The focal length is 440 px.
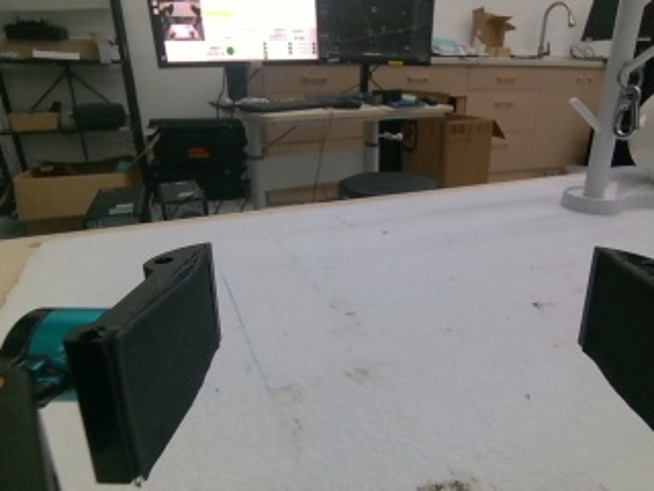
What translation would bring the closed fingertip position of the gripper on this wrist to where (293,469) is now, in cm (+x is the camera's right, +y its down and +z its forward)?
(-2.9, 7.1, 4.3)

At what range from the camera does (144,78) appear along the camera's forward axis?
245.9cm

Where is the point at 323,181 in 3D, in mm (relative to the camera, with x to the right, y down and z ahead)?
(-10, -288, 1986)

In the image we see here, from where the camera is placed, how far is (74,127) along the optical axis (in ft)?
7.94

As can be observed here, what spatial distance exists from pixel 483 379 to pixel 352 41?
1.54 m

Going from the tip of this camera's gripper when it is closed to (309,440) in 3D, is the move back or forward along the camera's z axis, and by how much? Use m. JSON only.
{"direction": "forward", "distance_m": 0.055}

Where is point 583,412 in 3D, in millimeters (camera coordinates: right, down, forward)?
(107, 70, 178)

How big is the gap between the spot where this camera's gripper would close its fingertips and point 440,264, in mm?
238

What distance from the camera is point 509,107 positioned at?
241.2 centimetres

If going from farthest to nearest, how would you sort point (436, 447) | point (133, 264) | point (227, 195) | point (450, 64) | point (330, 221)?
point (450, 64) → point (227, 195) → point (330, 221) → point (133, 264) → point (436, 447)

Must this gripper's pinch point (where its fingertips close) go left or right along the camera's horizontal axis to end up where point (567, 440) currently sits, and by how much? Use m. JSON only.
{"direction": "right", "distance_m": 0.075}

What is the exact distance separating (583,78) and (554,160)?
0.50m

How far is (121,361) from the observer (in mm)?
62

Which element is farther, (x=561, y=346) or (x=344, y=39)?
(x=344, y=39)

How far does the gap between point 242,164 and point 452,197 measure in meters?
1.47

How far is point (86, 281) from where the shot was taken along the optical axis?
1.028 ft

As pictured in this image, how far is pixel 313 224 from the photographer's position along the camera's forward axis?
442 mm

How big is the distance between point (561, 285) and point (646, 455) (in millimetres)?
158

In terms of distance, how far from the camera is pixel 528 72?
2.39m

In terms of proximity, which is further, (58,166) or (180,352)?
(58,166)

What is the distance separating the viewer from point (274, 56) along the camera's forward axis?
4.819ft

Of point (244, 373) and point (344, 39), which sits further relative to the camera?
point (344, 39)

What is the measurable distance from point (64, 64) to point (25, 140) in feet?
1.54

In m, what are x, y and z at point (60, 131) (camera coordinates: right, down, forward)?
(-1.407, -0.601, 2.416)

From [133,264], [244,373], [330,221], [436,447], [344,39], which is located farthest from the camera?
[344,39]

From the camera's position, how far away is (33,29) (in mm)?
2294

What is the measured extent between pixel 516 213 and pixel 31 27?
2.68 meters
